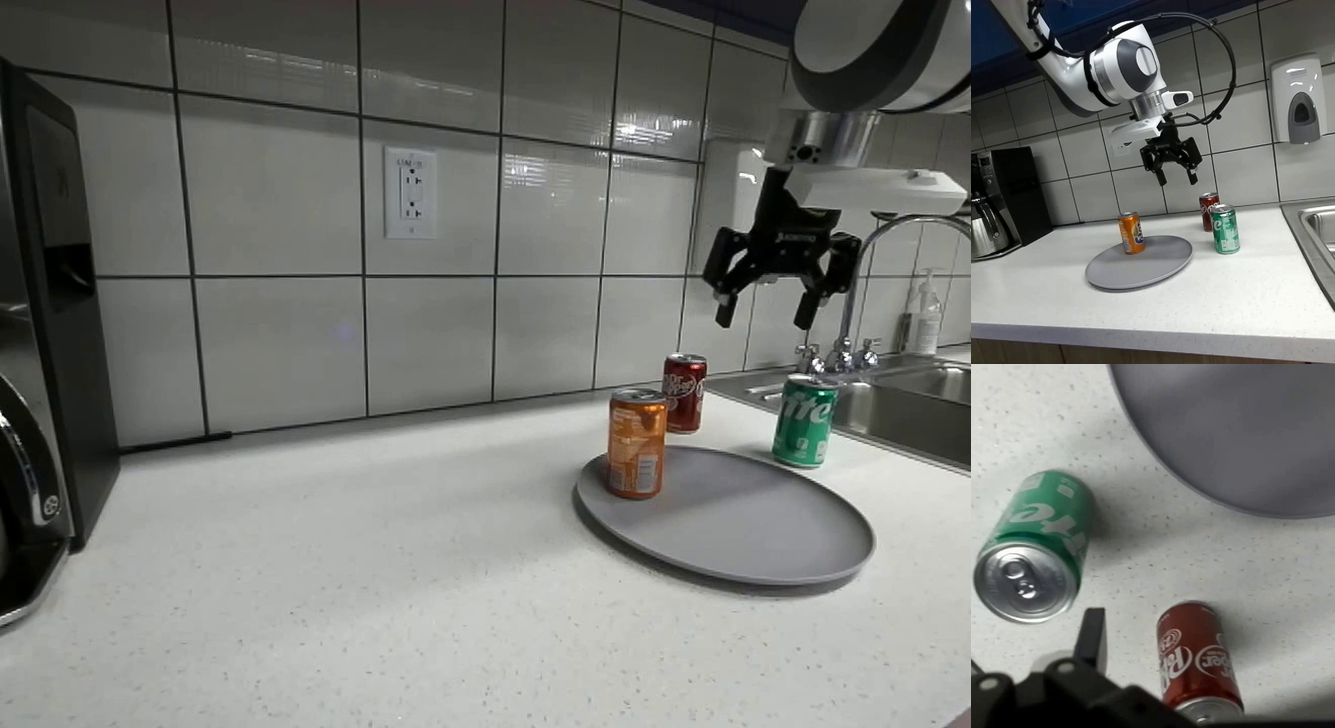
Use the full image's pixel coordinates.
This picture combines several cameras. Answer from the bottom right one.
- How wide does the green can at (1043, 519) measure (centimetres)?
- 5.2 cm.
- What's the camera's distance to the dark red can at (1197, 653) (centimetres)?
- 31.6 cm.
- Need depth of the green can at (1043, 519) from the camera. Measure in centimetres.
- 23.7 cm.
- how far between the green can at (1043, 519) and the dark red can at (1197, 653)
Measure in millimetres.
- 151 mm.
